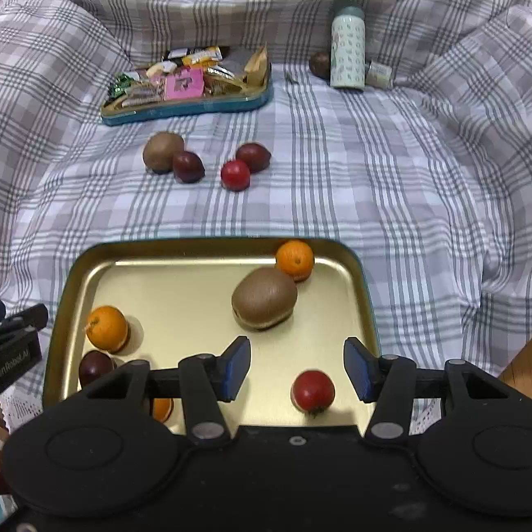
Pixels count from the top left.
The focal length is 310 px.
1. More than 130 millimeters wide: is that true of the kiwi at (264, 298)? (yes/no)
No
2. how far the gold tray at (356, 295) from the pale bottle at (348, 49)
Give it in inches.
Around 17.5 inches
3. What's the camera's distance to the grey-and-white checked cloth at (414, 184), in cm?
Around 37.5 centimeters
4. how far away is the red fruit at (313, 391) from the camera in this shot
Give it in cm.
Around 22.8 centimeters
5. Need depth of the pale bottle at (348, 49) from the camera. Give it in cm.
Around 44.2 centimeters
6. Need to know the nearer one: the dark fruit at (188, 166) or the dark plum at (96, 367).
The dark plum
